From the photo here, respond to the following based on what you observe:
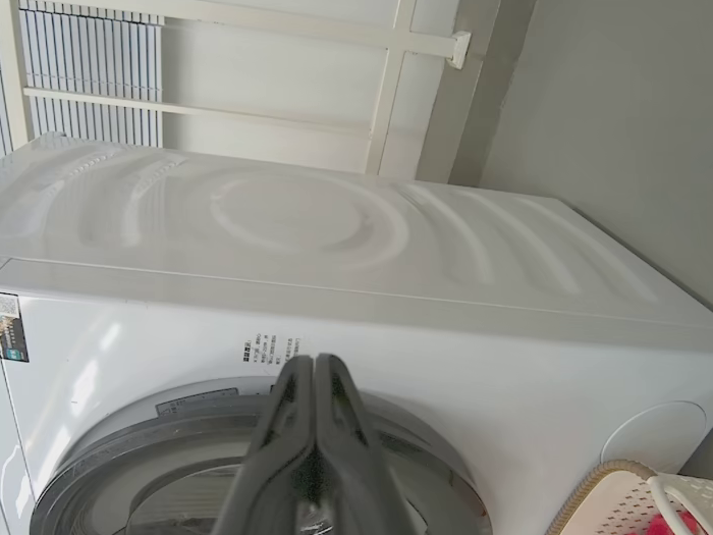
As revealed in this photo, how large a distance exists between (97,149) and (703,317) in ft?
2.94

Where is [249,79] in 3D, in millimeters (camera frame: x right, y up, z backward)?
(-300, 512, -1413)

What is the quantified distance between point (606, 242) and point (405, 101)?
2.841ft

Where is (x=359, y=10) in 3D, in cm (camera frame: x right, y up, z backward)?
(-0.1, 65.8, -137.6)

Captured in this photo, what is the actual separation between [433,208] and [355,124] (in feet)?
2.45

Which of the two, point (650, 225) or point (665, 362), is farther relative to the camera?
point (650, 225)

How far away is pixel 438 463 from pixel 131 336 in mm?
320

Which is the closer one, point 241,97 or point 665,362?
point 665,362

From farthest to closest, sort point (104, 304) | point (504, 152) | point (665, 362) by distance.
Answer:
point (504, 152), point (665, 362), point (104, 304)

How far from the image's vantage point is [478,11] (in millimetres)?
1335

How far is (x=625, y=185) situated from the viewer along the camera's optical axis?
84.1 cm

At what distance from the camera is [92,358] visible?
45.5 cm

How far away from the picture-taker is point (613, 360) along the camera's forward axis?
515 millimetres

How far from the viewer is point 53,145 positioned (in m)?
0.83

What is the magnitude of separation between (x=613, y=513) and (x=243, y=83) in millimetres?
1299

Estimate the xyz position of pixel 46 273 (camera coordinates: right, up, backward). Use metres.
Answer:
(-0.302, -0.004, -0.457)

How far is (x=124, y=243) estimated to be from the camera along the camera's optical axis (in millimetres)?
533

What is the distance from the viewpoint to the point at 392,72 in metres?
1.39

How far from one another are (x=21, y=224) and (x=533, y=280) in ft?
1.94

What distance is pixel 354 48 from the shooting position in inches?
55.49

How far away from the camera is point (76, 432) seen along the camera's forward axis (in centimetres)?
49.2

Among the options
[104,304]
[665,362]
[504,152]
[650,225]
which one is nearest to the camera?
[104,304]
